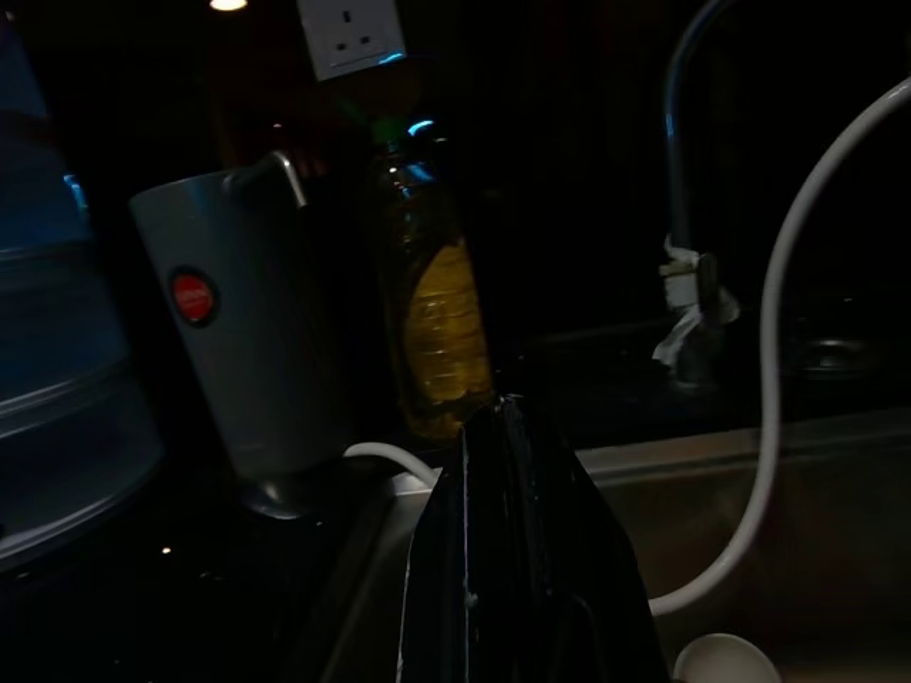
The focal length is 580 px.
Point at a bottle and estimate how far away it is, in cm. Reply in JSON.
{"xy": [434, 327], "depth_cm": 47.6}
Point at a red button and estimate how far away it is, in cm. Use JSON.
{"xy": [194, 298], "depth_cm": 42.0}
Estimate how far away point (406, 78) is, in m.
0.480
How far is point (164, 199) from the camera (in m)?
0.408
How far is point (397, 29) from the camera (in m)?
0.471
